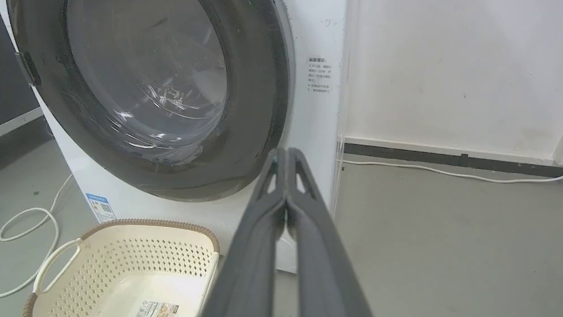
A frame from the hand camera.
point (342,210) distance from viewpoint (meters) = 0.799
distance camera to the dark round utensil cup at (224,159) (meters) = dark round utensil cup not visible
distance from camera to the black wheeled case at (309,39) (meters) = can't see any black wheeled case
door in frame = yes
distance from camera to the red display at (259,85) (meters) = not found
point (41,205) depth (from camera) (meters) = 0.865
